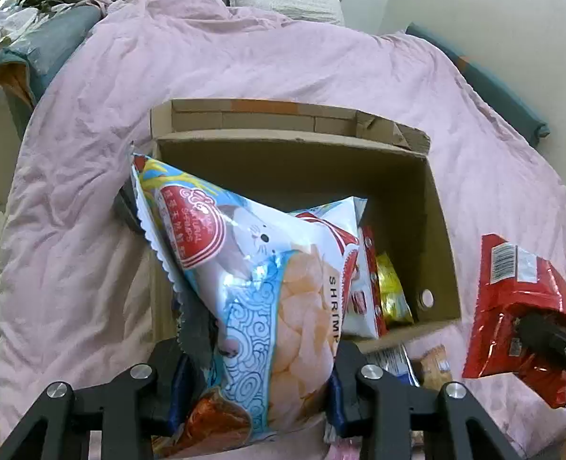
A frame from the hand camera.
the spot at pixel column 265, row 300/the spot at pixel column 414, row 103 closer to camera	spot at pixel column 265, row 300
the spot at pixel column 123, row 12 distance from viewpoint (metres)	0.46
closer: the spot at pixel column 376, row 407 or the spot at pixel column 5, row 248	spot at pixel column 376, row 407
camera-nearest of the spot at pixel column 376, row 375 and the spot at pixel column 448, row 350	spot at pixel column 376, row 375
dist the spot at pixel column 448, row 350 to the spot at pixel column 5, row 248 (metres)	0.58
